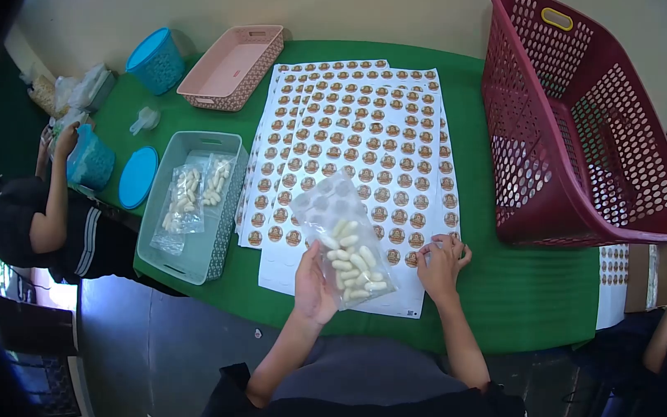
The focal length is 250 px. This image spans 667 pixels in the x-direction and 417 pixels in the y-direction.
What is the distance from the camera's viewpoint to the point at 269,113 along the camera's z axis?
1.938 ft

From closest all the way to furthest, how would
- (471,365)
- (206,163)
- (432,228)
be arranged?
(471,365) → (432,228) → (206,163)

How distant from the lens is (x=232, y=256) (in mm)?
503

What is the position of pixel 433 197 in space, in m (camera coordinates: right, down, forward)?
(0.199, -0.020, 0.480)

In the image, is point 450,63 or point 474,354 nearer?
point 474,354

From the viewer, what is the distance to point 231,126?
599 mm

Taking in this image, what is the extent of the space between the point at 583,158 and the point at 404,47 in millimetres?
608

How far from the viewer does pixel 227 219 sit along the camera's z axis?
1.606 feet

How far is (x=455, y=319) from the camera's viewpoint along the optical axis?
33.5 centimetres

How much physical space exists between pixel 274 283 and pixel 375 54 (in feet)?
2.10

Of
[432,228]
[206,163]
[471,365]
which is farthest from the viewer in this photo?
[206,163]

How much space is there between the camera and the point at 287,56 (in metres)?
0.66

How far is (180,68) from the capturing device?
709 millimetres

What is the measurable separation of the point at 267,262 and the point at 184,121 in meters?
0.52

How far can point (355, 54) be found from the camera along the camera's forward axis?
0.62 metres

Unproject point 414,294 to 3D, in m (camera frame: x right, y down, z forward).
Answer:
(0.145, 0.161, 0.430)

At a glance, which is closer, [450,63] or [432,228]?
[432,228]

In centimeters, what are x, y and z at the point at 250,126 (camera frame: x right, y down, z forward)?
(-21.2, -20.1, 58.8)

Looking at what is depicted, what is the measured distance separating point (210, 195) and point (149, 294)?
4.173 feet

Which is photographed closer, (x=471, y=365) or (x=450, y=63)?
(x=471, y=365)

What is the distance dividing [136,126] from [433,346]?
0.98m

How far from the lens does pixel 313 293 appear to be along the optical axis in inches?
11.99

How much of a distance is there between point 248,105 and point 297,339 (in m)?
0.57
